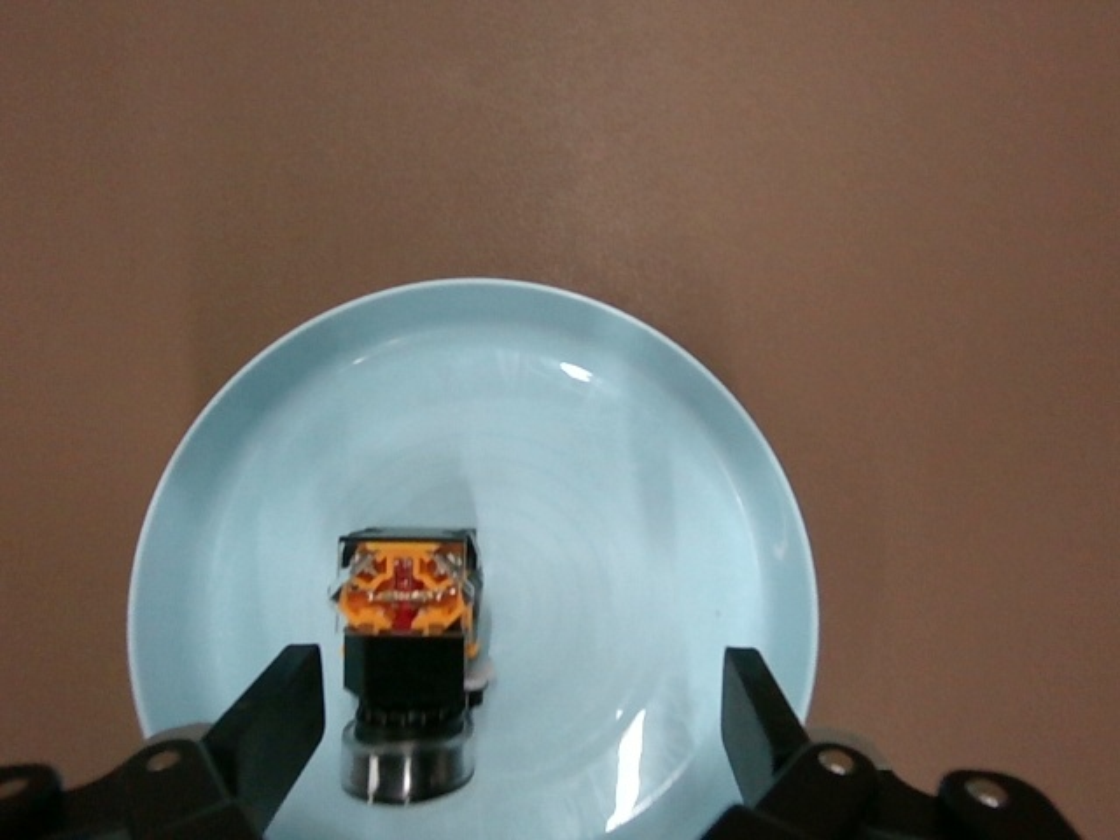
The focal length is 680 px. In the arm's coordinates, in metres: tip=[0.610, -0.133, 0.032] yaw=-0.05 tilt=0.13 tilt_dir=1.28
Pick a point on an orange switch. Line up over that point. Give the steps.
Orange switch: pixel (406, 657)
Going straight down, the gripper lands at: (526, 645)
Offset right in the image ≈ -0.028 m
Offset up in the image ≈ 0.006 m
Image right, in the arm's axes = (cos(yaw), sin(yaw)) = (cos(-0.05), sin(-0.05)) = (0.999, -0.050)
Image up, in the arm's axes = (-sin(yaw), cos(yaw)) = (0.050, 0.999)
Move = offset right * image right + offset up * image up = -0.028 * (0.999, -0.050) + 0.006 * (0.050, 0.999) = (-0.028, 0.007) m
New position = tip + move = (0.610, -0.133) + (-0.028, 0.007) = (0.582, -0.126) m
Distance to move = sqrt((-0.028)^2 + 0.007^2) = 0.029 m
Lined up to begin with (within 0.02 m)? 0.029 >= 0.02, so no
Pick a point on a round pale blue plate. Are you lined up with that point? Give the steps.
Round pale blue plate: pixel (473, 436)
Going straight down, the gripper lands at: (526, 645)
Offset right in the image ≈ -0.014 m
Offset up in the image ≈ 0.061 m
Image right, in the arm's axes = (cos(yaw), sin(yaw)) = (cos(-0.05), sin(-0.05)) = (0.999, -0.050)
Image up, in the arm's axes = (-sin(yaw), cos(yaw)) = (0.050, 0.999)
Move = offset right * image right + offset up * image up = -0.014 * (0.999, -0.050) + 0.061 * (0.050, 0.999) = (-0.011, 0.062) m
New position = tip + move = (0.610, -0.133) + (-0.011, 0.062) = (0.599, -0.071) m
Distance to move = sqrt((-0.011)^2 + 0.062^2) = 0.063 m
Lined up (within 0.02 m)? 0.063 >= 0.02, so no
